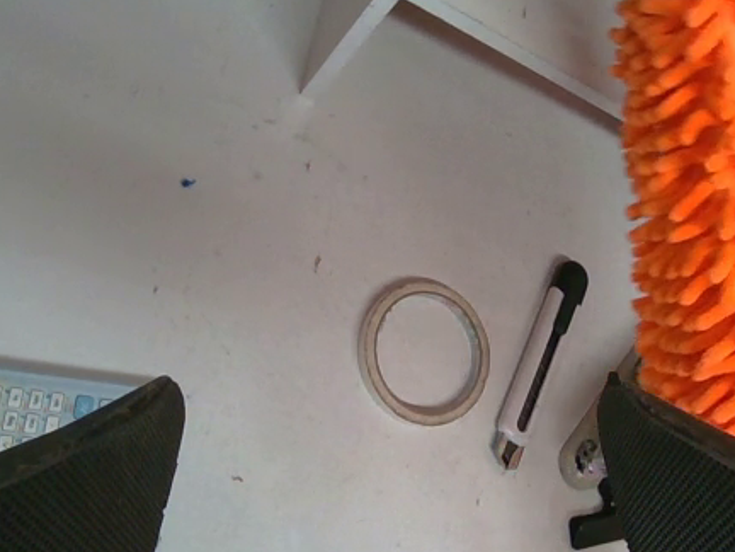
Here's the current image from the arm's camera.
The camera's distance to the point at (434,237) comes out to 456 millimeters.
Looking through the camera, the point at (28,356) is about 330 millimeters away.
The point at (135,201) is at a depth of 373 millimeters.
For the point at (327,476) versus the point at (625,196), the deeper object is the point at (625,196).
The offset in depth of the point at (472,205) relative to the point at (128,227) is 110 millimeters.
